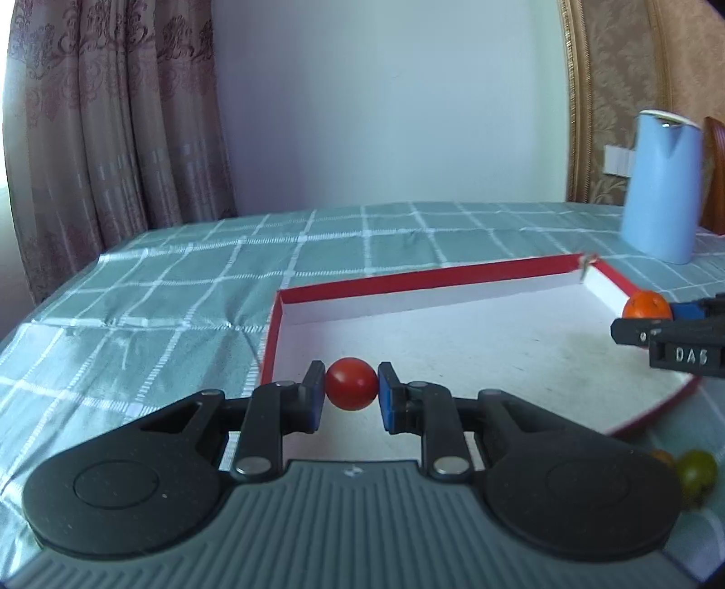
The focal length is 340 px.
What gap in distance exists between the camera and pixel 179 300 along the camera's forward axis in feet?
1.125

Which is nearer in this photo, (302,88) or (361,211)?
(361,211)

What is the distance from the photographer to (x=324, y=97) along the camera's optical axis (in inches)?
40.21

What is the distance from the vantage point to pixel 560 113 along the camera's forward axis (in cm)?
83.0

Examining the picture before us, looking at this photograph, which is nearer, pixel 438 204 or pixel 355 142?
pixel 438 204

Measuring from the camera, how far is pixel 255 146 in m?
1.157

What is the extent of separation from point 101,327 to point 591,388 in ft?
1.521

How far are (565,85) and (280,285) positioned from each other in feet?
3.516

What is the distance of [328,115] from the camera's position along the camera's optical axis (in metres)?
1.052

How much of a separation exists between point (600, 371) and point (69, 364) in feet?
1.540

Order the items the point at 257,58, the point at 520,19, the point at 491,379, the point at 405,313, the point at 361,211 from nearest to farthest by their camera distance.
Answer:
the point at 491,379, the point at 405,313, the point at 361,211, the point at 520,19, the point at 257,58

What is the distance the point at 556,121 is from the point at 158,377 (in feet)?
3.901

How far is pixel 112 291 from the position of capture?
37.4 centimetres

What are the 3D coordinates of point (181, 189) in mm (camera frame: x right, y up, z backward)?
(-611, 350, -1056)

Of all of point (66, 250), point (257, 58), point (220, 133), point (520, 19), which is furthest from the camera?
point (220, 133)

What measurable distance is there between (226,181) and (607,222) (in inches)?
49.70

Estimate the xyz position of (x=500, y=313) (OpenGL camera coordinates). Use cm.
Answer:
(12.9, -2.3, -27.8)

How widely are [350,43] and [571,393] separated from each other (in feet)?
3.779

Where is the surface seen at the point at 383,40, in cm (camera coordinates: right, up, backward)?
(9.9, 80.5, -88.4)

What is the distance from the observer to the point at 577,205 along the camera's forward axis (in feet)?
1.978

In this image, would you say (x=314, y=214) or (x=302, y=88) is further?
(x=302, y=88)

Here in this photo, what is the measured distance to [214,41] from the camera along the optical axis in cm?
96.8

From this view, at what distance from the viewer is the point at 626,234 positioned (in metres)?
0.419
